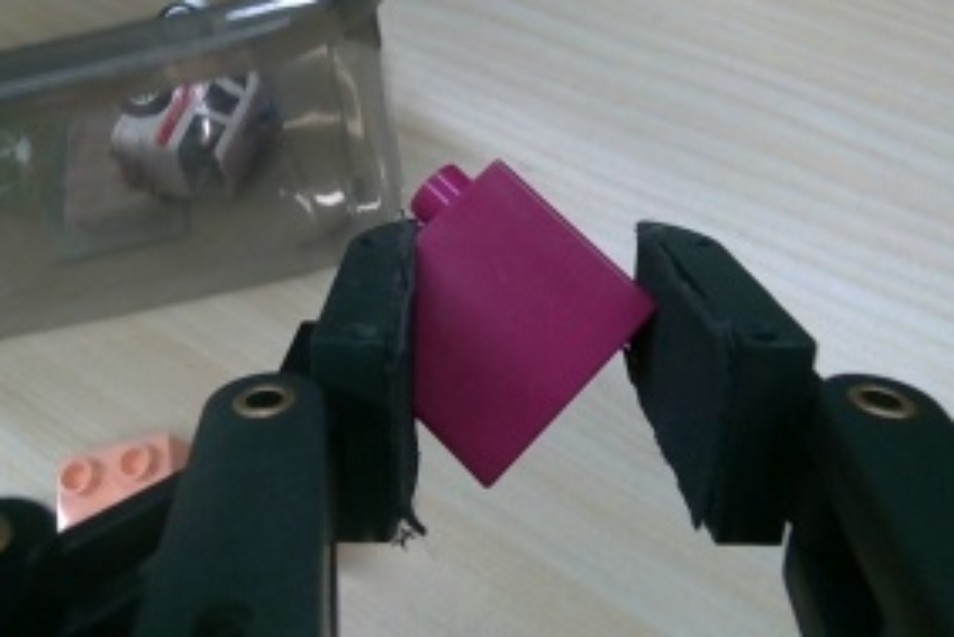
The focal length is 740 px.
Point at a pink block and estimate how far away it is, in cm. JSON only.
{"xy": [530, 308], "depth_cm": 9.3}
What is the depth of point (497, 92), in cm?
27.4
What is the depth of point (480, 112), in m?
0.270
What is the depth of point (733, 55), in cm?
27.4
